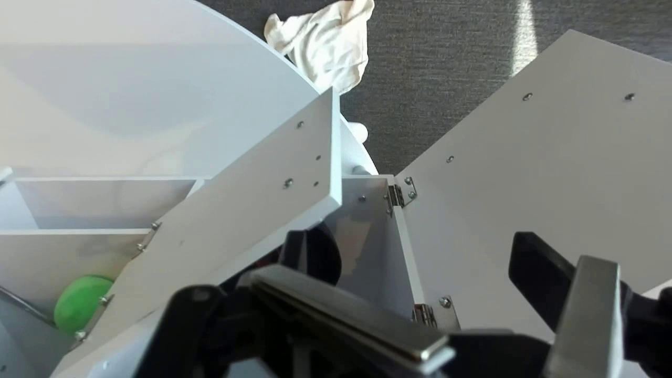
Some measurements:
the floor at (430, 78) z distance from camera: 125 cm
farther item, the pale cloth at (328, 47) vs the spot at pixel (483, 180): The pale cloth at (328, 47)
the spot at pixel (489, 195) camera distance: 36 cm
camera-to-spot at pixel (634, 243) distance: 24 cm
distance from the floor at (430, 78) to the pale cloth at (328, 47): 34 cm
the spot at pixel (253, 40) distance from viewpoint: 47 cm
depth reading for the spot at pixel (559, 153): 33 cm
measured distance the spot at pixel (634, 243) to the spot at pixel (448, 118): 113 cm
